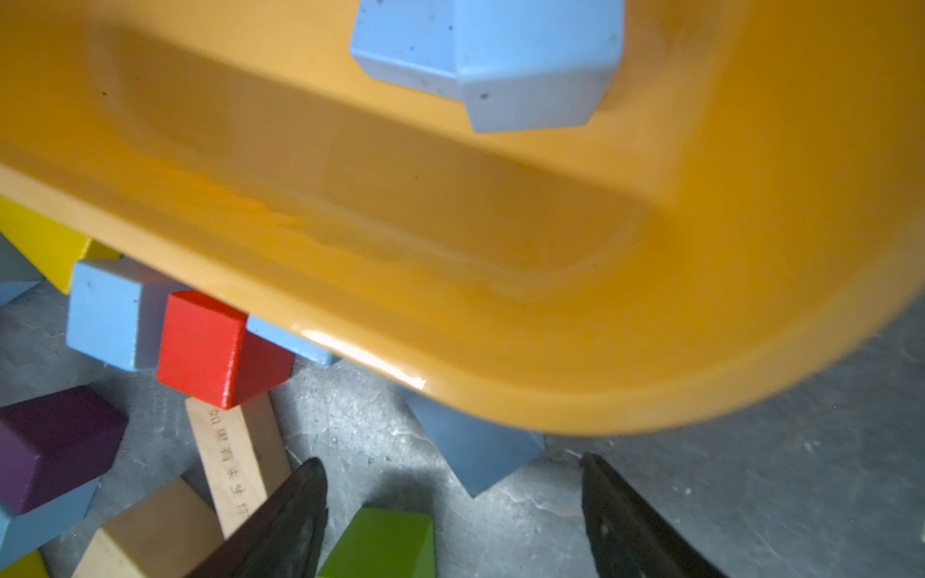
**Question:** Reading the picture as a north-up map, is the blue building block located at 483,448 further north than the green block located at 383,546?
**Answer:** Yes.

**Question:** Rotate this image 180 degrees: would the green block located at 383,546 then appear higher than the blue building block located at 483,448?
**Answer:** Yes.

